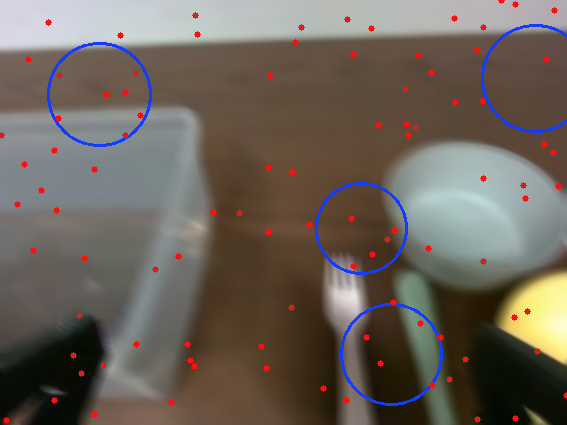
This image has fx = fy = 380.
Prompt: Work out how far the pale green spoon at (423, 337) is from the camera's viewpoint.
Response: ~25.5 cm

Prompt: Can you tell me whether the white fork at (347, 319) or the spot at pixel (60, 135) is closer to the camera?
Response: The white fork at (347, 319)

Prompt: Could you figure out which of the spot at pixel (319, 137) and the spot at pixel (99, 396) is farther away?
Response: The spot at pixel (319, 137)

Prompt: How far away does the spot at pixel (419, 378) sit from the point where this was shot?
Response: ~24.2 cm

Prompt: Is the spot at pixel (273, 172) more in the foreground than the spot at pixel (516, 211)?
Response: No

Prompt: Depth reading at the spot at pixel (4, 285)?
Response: ~31.2 cm

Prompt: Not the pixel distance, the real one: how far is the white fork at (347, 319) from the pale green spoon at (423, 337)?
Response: ~5.1 cm

